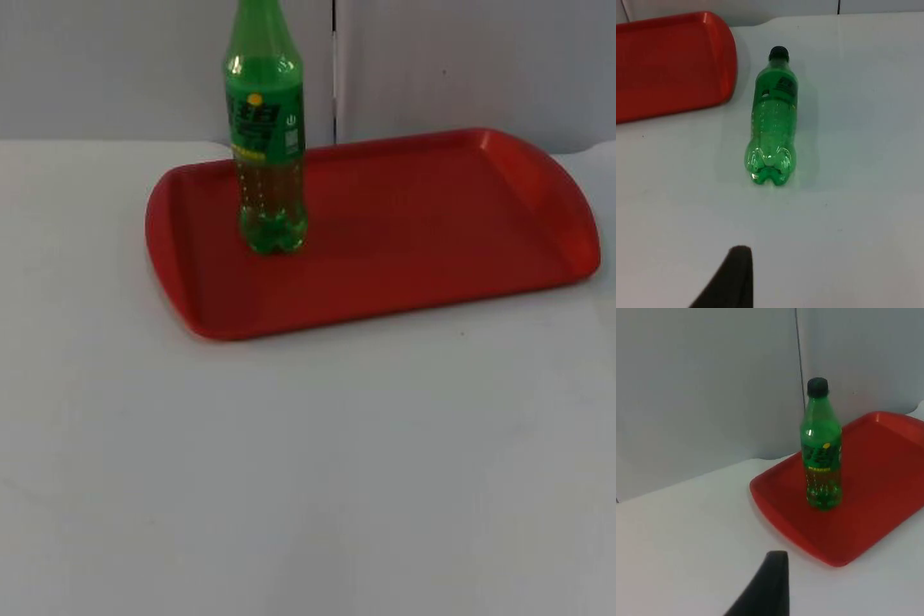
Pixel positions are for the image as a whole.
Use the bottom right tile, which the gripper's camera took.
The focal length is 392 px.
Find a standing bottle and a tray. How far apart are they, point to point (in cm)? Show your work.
Standing bottle: pixel (821, 463), depth ≈ 60.7 cm
Tray: pixel (899, 469), depth ≈ 75.5 cm
Offset in the image plane ≈ 15.7 cm
Depth offset = 75.5 - 60.7 = 14.8 cm
Straight-line distance = sqrt(offset in the image plane^2 + depth offset^2) = sqrt(15.7^2 + 14.8^2) = 21.6 cm
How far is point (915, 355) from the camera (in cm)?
83.4
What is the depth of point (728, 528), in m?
0.682
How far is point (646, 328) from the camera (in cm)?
58.7
